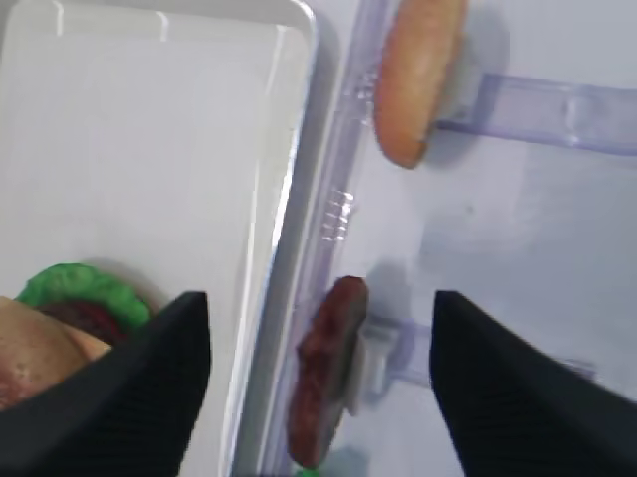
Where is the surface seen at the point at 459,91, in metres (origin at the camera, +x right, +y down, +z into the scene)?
(0.073, -0.069, 0.258)

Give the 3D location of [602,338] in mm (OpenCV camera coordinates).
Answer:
(148, 61, 258)

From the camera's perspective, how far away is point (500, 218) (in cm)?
26.8

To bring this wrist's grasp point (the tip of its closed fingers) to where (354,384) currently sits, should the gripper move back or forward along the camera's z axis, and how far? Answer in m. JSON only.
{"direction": "forward", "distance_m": 0.124}

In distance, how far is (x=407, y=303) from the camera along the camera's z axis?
28.5 centimetres

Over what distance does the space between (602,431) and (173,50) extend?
320mm

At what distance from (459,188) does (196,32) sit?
192 millimetres

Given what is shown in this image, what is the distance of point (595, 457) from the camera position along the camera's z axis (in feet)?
0.18

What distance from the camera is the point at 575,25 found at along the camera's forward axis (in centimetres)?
25.4

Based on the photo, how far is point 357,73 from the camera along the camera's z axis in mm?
284

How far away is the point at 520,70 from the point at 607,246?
10.4cm

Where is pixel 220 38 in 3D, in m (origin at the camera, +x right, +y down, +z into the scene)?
(-0.064, -0.117, 0.309)

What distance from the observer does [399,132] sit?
20.6 centimetres

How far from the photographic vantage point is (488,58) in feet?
0.87

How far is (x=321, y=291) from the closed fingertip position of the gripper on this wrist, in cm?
17.7

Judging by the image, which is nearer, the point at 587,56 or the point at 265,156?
the point at 587,56

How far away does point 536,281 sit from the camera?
265 mm

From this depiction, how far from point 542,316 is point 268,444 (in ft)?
0.61

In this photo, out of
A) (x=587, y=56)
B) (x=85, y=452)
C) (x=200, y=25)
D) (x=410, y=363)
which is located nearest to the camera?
(x=85, y=452)

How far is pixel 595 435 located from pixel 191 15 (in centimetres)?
32.3

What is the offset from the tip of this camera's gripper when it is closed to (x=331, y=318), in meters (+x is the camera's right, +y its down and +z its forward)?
(0.005, 0.017, 0.092)

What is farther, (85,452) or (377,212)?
(377,212)

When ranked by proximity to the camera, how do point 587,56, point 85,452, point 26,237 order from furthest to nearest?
point 26,237 → point 587,56 → point 85,452

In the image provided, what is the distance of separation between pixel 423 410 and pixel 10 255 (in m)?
0.31

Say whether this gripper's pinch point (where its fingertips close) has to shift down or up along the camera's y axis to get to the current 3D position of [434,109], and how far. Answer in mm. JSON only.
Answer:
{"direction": "up", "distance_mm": 70}

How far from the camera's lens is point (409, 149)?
207mm
